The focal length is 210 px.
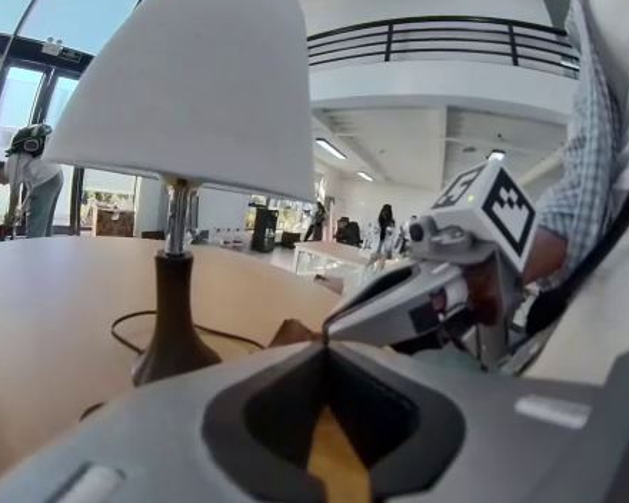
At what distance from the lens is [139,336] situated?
21.6 centimetres

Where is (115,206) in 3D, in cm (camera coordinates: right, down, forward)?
(-304.2, -64.2, 252.1)

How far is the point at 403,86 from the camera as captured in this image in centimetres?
169.0

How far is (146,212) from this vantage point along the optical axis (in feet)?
9.084

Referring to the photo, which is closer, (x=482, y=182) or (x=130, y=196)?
(x=482, y=182)

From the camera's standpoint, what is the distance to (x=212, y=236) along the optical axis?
3.794 metres

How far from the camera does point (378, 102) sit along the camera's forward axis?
1.979 m

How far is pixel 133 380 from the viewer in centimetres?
14.3

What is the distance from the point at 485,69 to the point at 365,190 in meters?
3.916

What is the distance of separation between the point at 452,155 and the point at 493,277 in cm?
396.2

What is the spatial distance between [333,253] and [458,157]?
2.801m

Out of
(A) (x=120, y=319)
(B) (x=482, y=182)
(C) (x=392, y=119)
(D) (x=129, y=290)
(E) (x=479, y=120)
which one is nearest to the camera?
(B) (x=482, y=182)

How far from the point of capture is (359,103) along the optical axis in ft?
6.932

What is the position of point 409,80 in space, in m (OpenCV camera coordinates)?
(0.946, -1.678, 1.647)

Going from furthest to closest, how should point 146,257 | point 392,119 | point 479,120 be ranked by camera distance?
1. point 392,119
2. point 479,120
3. point 146,257

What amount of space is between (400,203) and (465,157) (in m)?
1.972

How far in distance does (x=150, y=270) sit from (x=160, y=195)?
3.360 meters

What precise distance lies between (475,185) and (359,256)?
7.647 feet

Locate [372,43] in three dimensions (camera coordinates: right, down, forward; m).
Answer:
(0.699, -2.479, 1.860)

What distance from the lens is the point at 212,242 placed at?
3.720 metres

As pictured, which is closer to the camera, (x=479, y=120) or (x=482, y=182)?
(x=482, y=182)

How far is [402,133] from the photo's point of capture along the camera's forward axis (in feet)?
9.247

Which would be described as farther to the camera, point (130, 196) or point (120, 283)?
point (130, 196)
